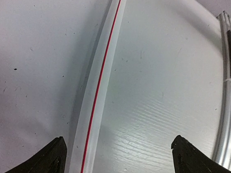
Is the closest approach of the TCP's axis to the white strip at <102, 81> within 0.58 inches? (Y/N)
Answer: N.
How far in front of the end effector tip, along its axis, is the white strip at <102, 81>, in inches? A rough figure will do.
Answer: 4 inches in the pointing direction.
